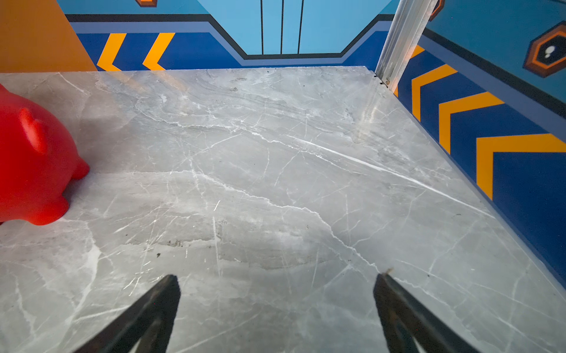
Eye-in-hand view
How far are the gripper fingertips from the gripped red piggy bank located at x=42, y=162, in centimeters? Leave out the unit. 20.9
